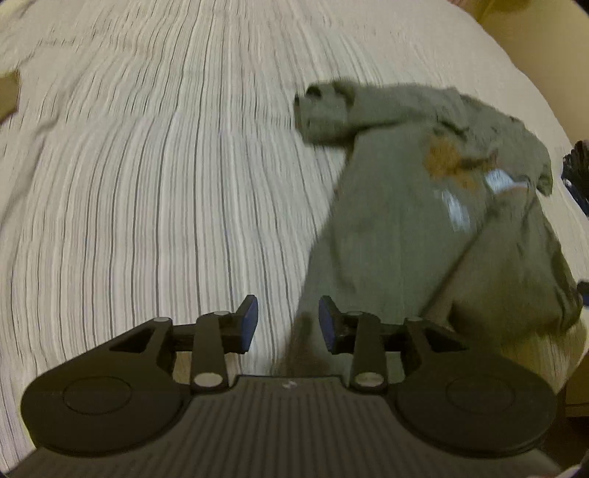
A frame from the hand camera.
Please estimate how far pixel (102, 189) lies from pixel (105, 120). (Unit: m) 0.09 metres.
Depth reading at the striped bedspread at (147, 221), in m? 0.19 metres.
How far back from the lens is pixel (288, 320), in m? 0.19 metres.
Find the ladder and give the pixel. Ladder not found.
